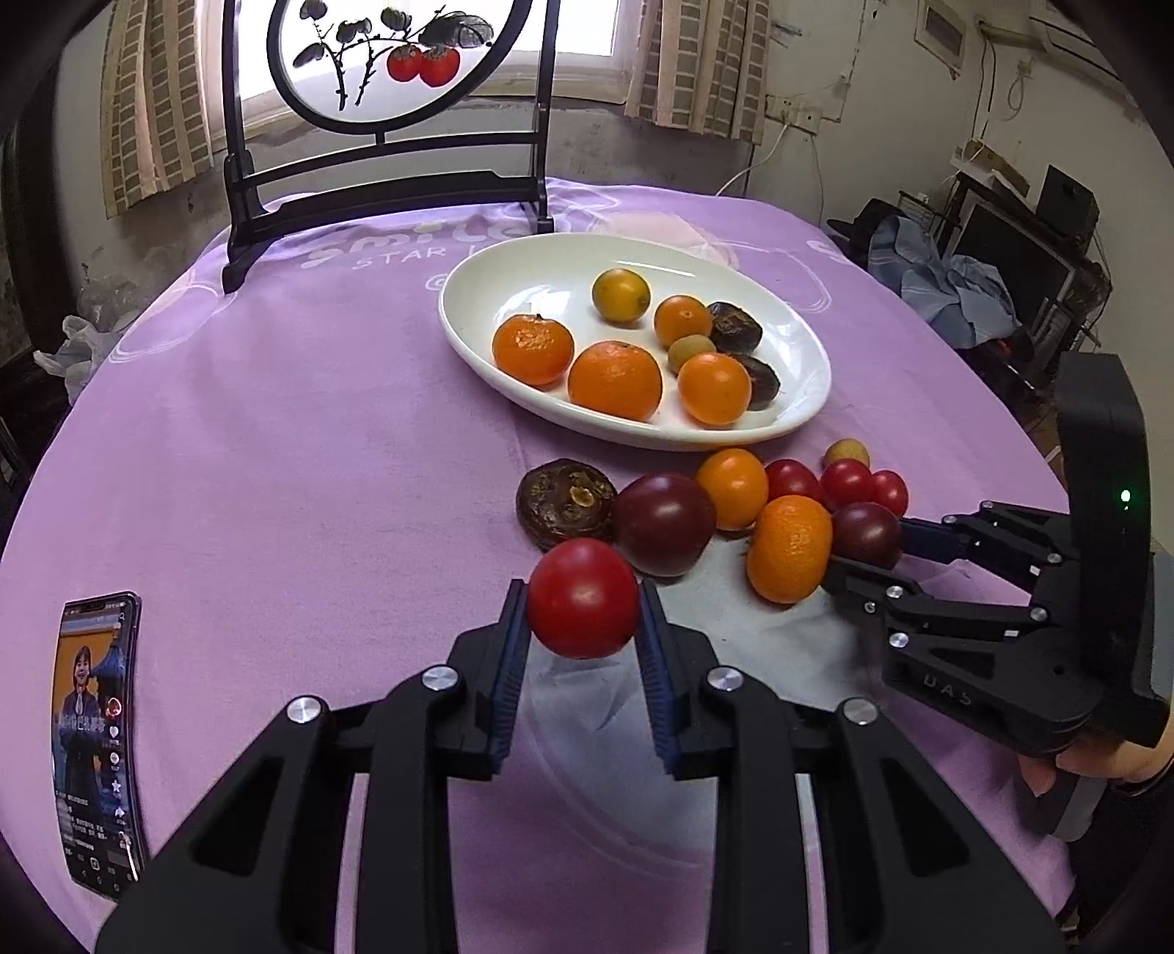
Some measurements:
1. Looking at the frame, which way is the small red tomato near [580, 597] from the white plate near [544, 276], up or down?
down
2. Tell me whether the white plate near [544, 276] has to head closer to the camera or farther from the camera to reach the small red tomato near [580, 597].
closer
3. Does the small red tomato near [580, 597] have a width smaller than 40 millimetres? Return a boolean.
true
